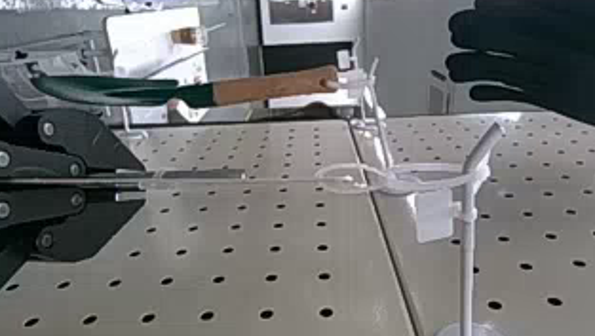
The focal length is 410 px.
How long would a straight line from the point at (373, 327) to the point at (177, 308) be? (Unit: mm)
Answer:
About 97 mm.
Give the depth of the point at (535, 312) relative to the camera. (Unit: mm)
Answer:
Estimated at 186 mm.
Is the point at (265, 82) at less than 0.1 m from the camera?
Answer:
no
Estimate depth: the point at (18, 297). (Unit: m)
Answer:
Its depth is about 0.222 m.
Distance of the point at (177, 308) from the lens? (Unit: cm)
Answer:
Looks like 20.6 cm.
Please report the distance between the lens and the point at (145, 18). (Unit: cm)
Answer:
Looks like 165.2 cm.
